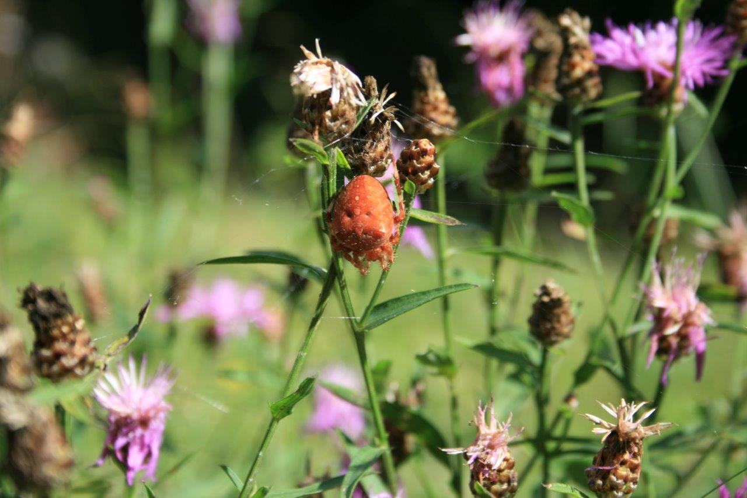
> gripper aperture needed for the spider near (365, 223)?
Close to 0.014 m.
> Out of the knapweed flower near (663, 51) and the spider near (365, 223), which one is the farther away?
the knapweed flower
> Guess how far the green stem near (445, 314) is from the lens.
Depth: 0.309 m.
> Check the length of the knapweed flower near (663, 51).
I'd put the knapweed flower near (663, 51) at 0.035 m.
